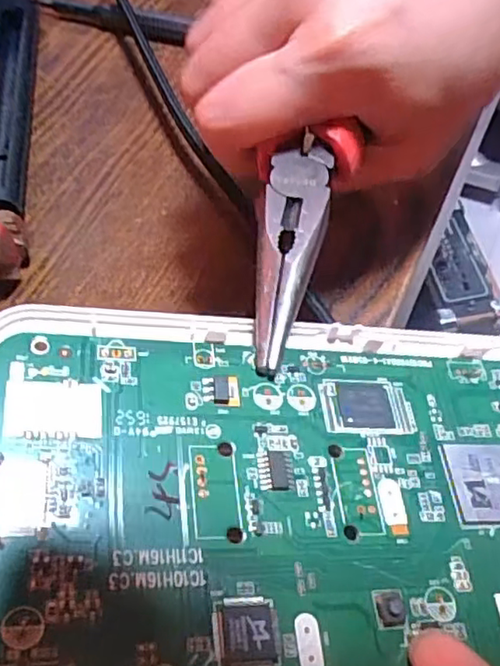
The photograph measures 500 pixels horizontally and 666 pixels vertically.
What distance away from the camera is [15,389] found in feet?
0.418

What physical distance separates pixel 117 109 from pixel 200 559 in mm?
240

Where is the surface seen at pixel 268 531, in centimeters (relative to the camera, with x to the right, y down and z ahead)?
(0.4, 4.1, 12.6)

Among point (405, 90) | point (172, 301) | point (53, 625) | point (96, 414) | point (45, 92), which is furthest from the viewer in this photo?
point (45, 92)

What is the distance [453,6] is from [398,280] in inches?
3.35

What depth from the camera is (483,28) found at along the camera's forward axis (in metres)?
0.182

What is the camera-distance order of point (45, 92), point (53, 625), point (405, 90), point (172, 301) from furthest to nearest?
1. point (45, 92)
2. point (172, 301)
3. point (405, 90)
4. point (53, 625)

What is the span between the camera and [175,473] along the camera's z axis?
12.7 cm

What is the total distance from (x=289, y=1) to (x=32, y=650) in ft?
0.547

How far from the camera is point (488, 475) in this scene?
0.149m

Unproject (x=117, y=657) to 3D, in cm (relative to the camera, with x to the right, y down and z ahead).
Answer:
(-2.3, 5.7, 10.4)

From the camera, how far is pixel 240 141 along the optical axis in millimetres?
181

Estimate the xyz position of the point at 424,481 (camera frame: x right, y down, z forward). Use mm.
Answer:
(40, 35, 145)

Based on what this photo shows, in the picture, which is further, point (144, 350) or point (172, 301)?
point (172, 301)

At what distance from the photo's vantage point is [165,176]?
0.887 ft

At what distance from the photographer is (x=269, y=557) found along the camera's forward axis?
0.123m

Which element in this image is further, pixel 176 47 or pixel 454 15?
pixel 176 47

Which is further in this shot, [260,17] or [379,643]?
[260,17]

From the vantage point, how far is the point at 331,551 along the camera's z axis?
128mm

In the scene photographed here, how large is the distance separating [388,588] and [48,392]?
82 mm

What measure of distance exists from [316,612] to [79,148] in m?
0.234

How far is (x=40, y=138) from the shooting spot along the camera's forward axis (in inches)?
11.48

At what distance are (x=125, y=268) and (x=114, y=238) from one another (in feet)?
0.056
